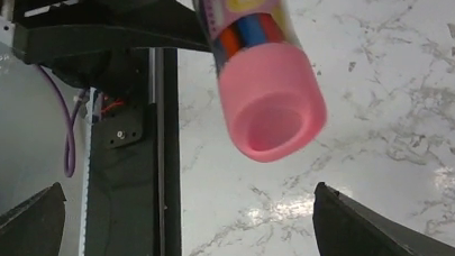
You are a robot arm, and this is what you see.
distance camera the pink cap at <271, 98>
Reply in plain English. Looks like 174 millimetres.
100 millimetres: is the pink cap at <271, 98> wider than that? Nope.
